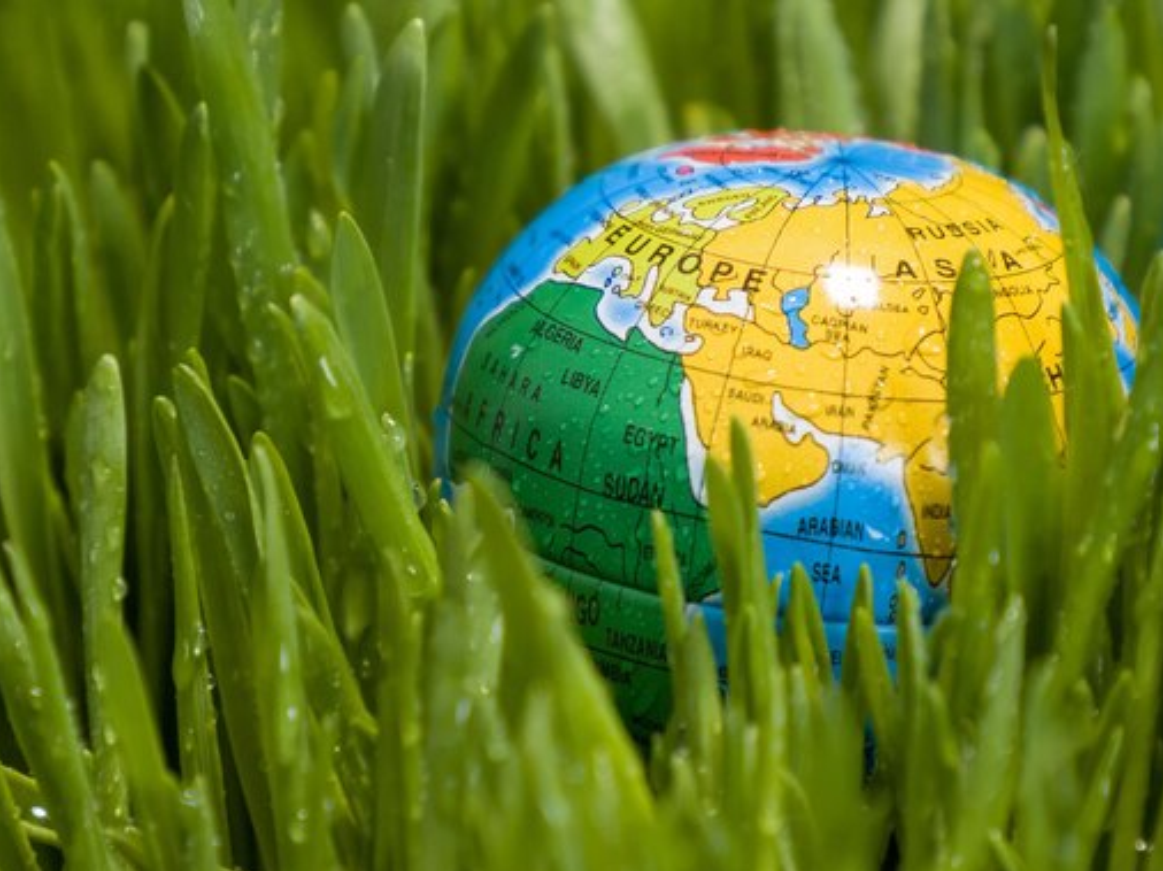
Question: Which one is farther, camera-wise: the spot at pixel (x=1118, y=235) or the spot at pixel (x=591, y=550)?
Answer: I think the spot at pixel (x=1118, y=235).

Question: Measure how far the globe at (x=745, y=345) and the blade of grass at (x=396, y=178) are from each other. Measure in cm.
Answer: Roughly 5.7 cm in a straight line.

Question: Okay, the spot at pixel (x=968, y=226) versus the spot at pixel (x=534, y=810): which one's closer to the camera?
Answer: the spot at pixel (x=534, y=810)

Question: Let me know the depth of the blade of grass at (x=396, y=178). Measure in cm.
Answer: 37.3 cm or so.

